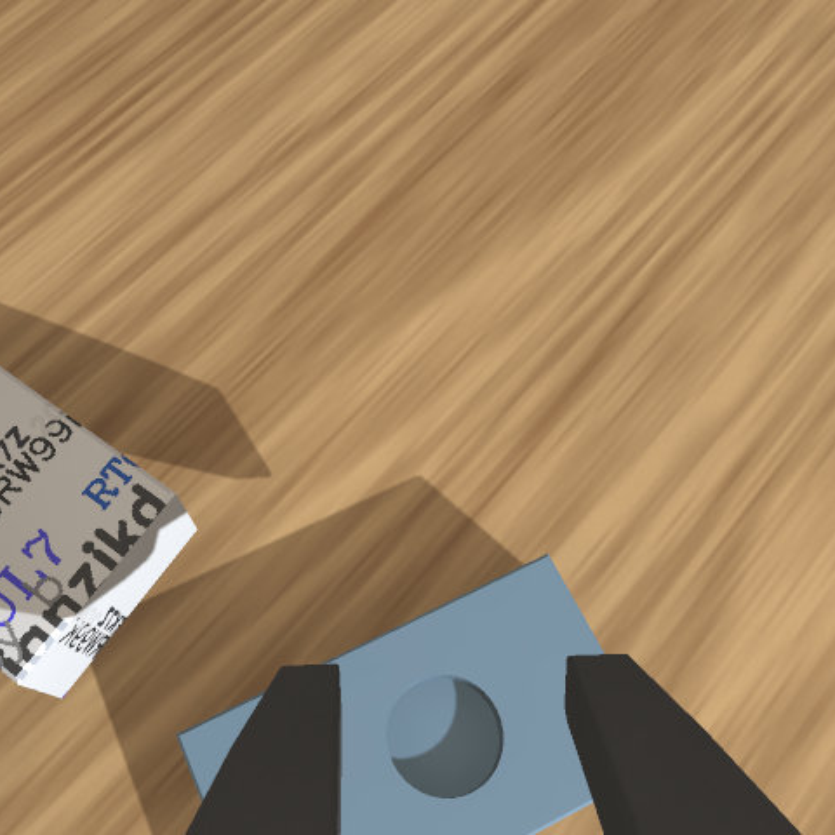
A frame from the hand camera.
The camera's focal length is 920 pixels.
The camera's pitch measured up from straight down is 22 deg.
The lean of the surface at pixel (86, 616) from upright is 1 deg.
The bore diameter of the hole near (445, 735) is 2 cm.
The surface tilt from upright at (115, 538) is 89 deg.
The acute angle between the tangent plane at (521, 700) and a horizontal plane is 0 deg.
